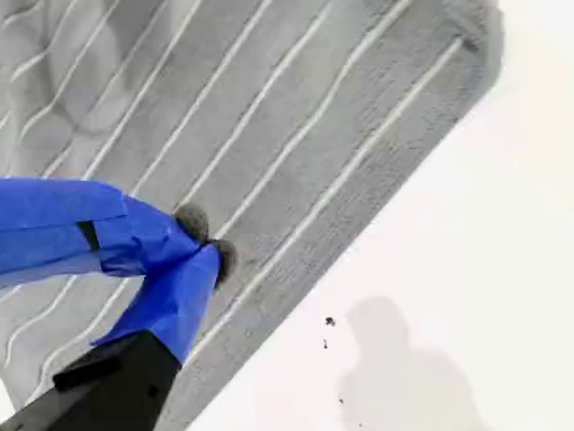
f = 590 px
please estimate depth for the spot at pixel (228, 311)
Report lengths in centimetres.
=> 24.5
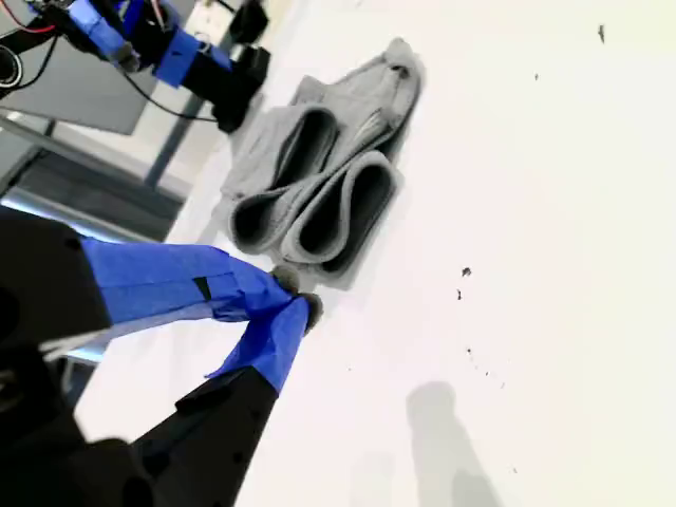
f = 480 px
please estimate depth for the spot at pixel (400, 172)
Report lengths in centimetres.
=> 22.1
